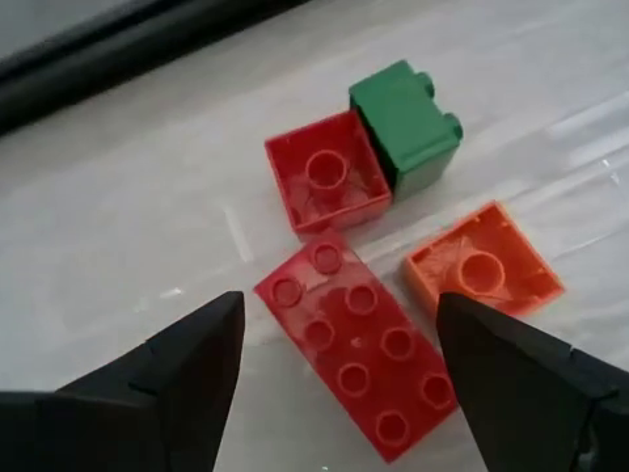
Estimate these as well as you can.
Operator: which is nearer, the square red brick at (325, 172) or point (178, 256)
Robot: square red brick at (325, 172)
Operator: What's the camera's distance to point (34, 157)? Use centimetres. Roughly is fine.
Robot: 18
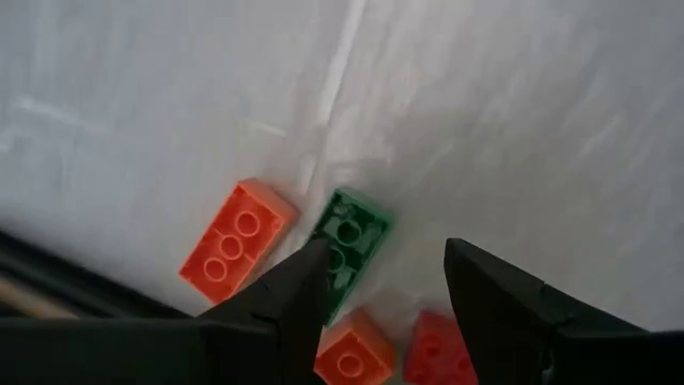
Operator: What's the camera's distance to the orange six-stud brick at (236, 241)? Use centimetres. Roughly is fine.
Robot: 18
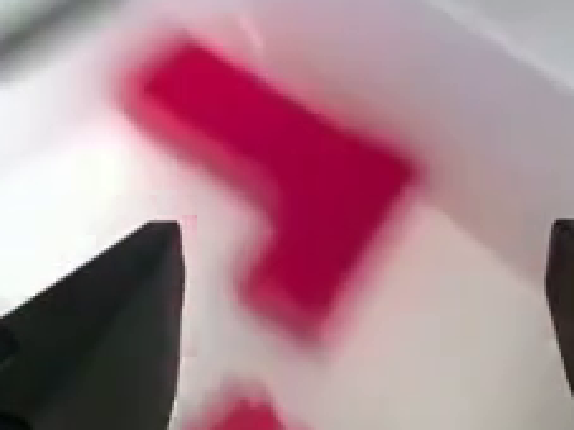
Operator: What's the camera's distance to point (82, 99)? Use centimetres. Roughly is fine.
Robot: 27
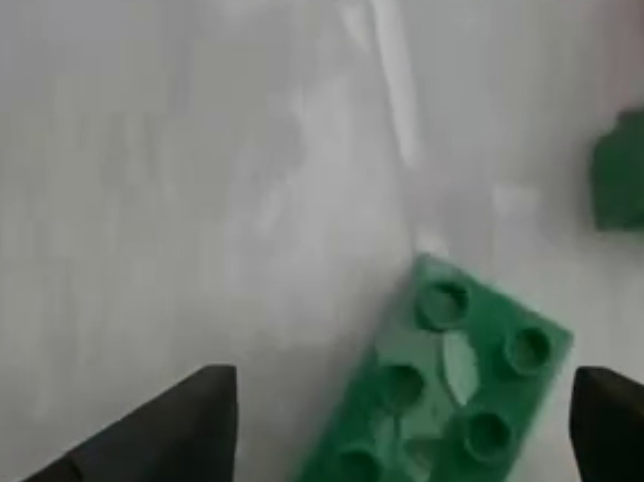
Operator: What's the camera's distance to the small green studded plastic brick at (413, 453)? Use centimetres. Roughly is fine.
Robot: 13
